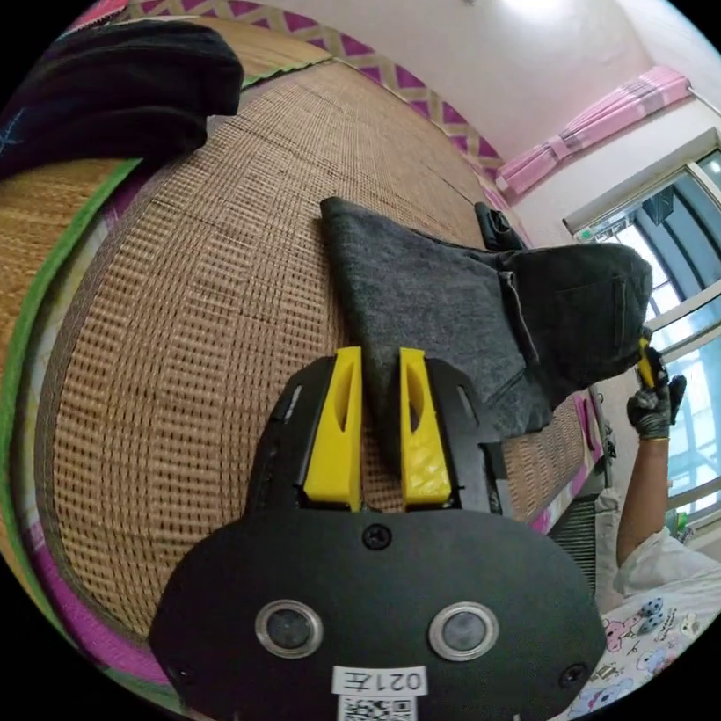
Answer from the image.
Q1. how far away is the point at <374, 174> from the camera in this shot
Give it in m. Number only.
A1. 0.316

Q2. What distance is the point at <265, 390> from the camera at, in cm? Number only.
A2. 14.6

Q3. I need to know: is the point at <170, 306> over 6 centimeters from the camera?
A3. yep

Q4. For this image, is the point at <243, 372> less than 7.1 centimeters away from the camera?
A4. nope

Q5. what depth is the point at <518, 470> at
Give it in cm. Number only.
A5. 27.8

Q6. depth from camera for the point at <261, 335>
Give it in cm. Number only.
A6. 15.6

